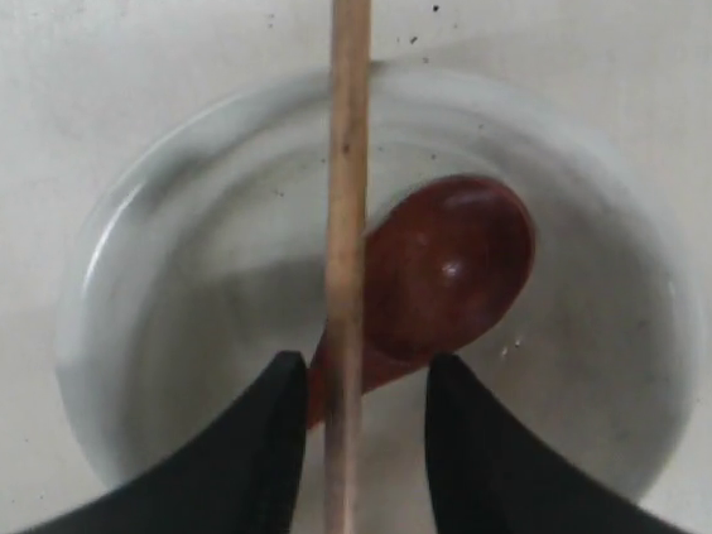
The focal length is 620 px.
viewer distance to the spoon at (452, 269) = 149 millimetres
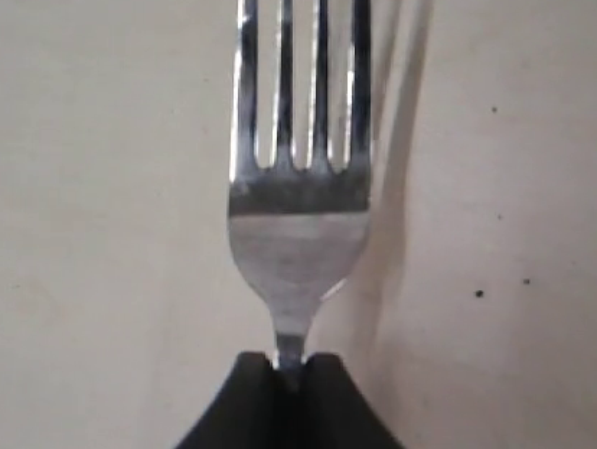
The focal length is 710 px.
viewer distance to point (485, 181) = 145 millimetres
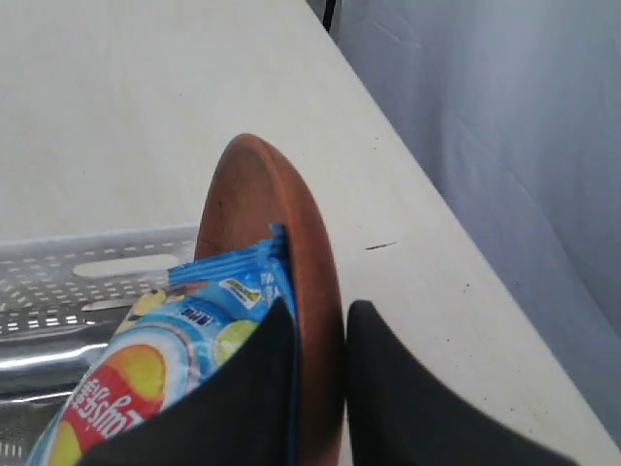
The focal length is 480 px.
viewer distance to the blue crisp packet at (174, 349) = 119 millimetres
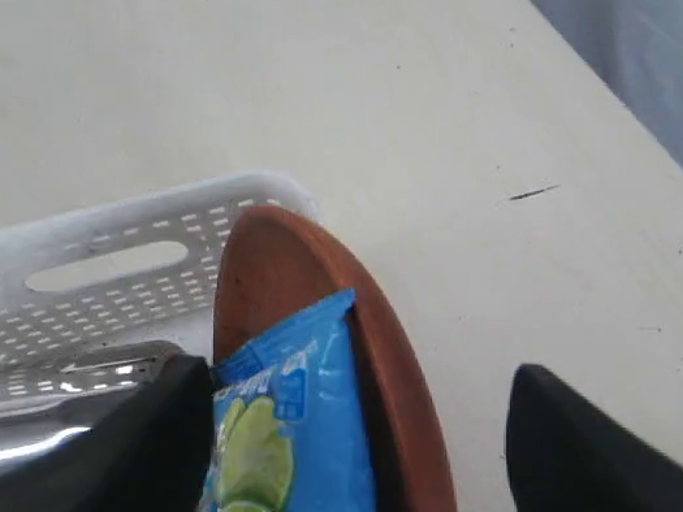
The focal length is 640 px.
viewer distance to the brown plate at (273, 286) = 181 millimetres
